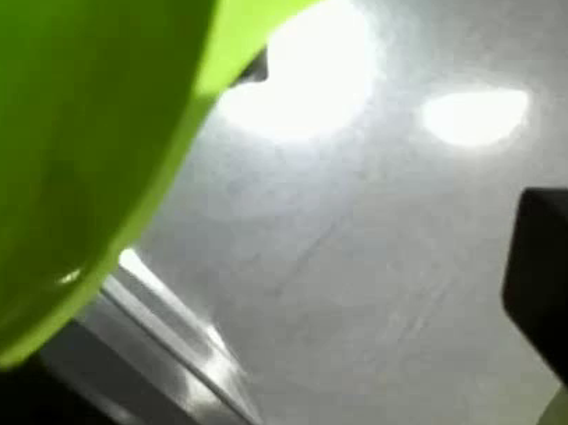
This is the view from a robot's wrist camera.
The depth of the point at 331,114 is 251 millimeters.
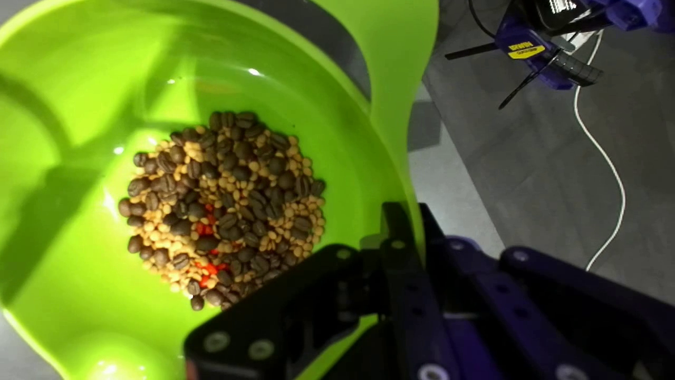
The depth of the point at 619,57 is 1549 millimeters.
